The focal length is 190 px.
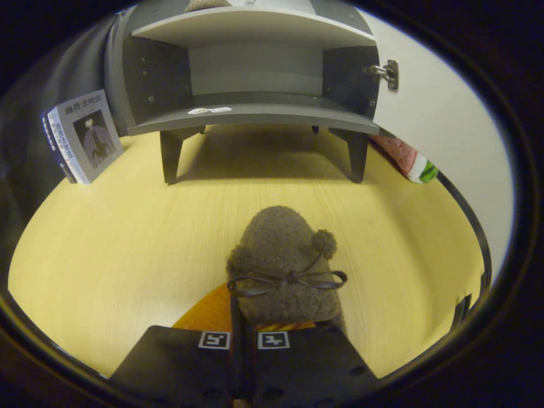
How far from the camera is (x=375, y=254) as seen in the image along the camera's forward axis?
22.4cm

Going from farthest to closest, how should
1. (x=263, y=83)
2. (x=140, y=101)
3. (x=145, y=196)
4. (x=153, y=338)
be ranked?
(x=263, y=83) → (x=145, y=196) → (x=140, y=101) → (x=153, y=338)

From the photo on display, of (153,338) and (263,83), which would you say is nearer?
(153,338)

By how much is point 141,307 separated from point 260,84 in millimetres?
565

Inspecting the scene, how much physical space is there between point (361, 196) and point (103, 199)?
1.600 feet

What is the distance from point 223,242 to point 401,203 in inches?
13.45

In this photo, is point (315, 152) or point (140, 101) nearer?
point (140, 101)

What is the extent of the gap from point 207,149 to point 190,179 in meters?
0.121

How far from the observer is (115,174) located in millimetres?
309

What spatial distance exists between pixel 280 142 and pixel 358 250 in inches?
13.12

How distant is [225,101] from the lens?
0.268 metres

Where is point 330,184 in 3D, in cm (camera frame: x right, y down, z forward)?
(10.7, -4.1, 32.6)

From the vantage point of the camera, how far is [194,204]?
260 mm

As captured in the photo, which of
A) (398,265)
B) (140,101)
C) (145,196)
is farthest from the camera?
(145,196)

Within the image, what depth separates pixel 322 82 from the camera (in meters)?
0.396

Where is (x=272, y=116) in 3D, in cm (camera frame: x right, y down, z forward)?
(0.4, -12.3, 20.5)

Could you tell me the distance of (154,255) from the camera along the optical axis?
7.45 inches

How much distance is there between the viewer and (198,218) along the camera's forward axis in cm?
24.1

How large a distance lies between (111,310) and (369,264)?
334mm

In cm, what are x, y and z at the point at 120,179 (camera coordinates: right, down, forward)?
(-31.4, -6.4, 29.4)

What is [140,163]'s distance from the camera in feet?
1.120

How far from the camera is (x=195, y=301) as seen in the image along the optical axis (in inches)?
6.22
